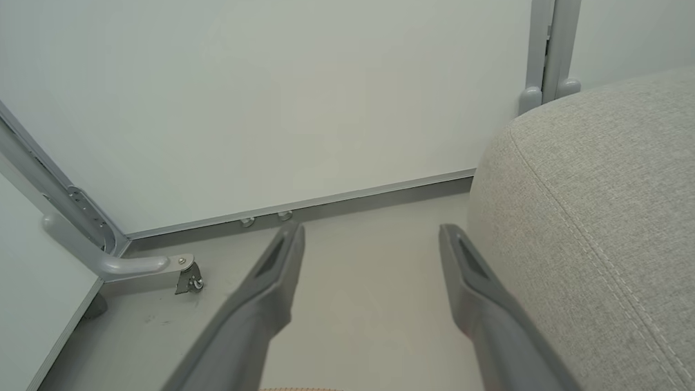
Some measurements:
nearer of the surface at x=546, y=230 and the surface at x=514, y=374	the surface at x=514, y=374
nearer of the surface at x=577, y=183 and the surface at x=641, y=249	the surface at x=641, y=249
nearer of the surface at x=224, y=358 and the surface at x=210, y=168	the surface at x=224, y=358
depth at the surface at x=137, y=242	94 cm
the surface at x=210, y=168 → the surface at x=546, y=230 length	64 cm
